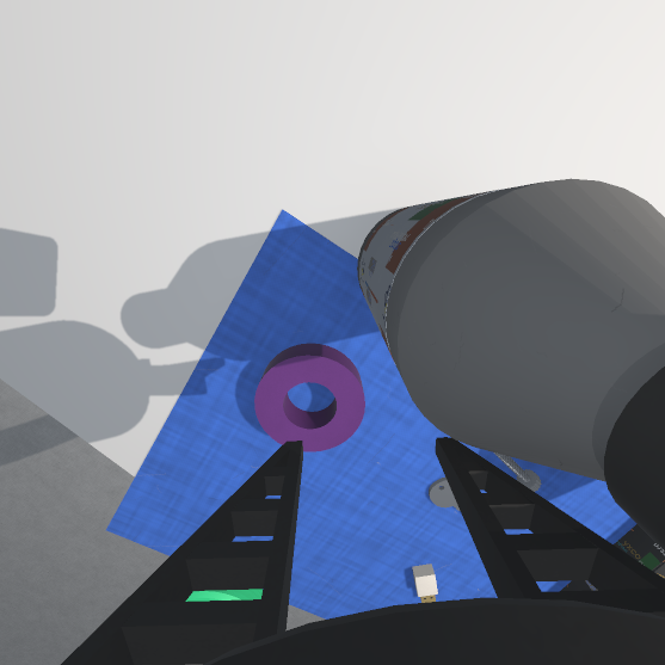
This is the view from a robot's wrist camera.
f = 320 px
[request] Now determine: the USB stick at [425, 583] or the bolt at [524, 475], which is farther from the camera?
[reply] USB stick
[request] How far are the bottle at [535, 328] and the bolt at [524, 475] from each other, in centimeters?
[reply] 22.3
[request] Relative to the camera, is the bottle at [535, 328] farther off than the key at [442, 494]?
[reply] no
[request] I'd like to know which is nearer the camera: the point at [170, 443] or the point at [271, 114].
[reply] point at [271, 114]
